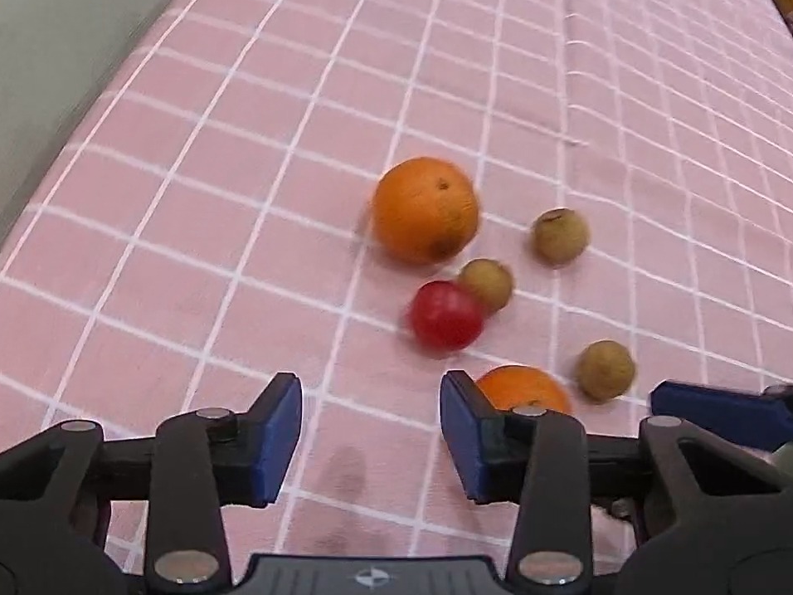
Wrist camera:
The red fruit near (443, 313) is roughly 1.2 in across.
